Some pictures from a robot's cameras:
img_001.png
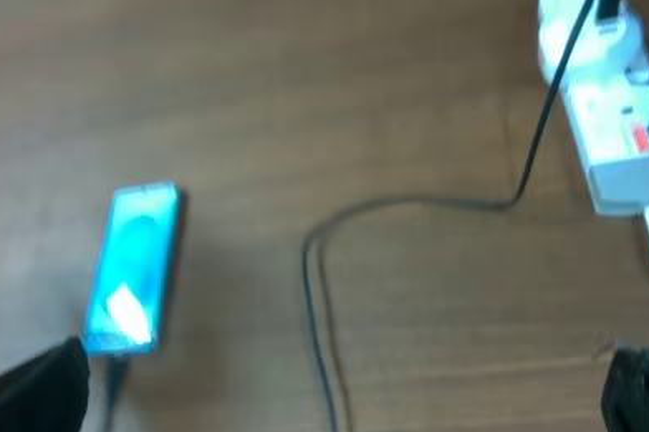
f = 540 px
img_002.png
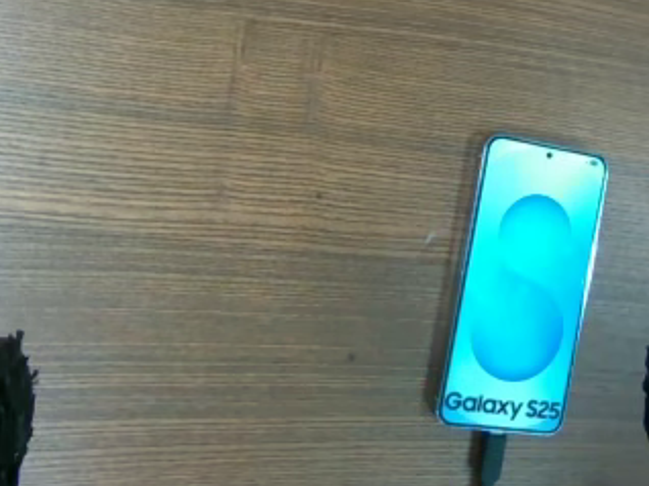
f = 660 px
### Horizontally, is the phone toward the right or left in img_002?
right

